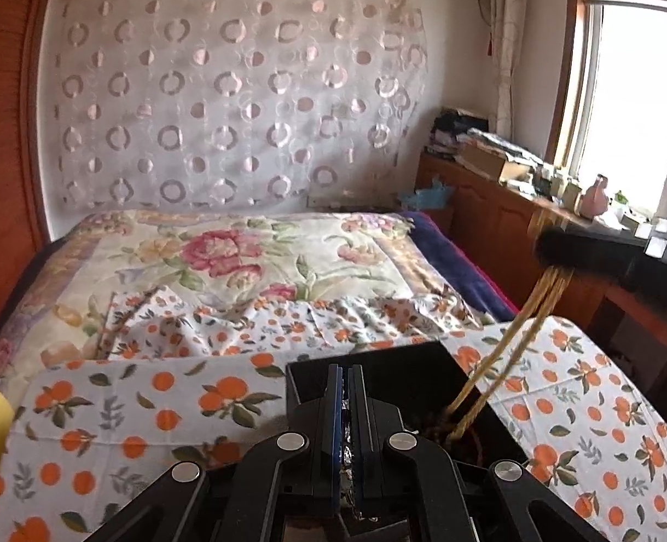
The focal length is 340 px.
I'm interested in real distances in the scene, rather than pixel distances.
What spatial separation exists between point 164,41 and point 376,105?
1.325 metres

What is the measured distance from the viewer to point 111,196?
167.2cm

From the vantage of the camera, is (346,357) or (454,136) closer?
(346,357)

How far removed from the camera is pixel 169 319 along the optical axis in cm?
61.3

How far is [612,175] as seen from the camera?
130.7 cm

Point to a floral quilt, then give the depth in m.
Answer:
[215,253], 1.018 m

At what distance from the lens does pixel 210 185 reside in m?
1.869

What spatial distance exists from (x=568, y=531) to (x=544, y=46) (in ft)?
7.691

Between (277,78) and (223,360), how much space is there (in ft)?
6.019

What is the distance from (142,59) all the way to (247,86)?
2.131 feet

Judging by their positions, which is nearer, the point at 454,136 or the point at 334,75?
the point at 334,75

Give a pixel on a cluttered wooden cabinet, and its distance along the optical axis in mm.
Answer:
[499, 214], 1559 mm

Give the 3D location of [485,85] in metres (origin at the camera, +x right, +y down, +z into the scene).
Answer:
(1.005, -1.271, 1.852)

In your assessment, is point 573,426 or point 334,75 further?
point 334,75

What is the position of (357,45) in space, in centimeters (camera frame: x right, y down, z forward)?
(12.9, -134.2, 167.3)

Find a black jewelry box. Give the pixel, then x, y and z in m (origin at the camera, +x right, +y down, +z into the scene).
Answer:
(417,373), at (0.068, 0.082, 0.257)

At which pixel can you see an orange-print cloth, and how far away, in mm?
(127, 411), 219 mm

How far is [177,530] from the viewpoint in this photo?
44mm

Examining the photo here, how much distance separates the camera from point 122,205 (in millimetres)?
1724

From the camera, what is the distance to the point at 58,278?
0.686 m

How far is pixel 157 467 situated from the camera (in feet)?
0.606

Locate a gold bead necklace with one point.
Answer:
(510, 340)
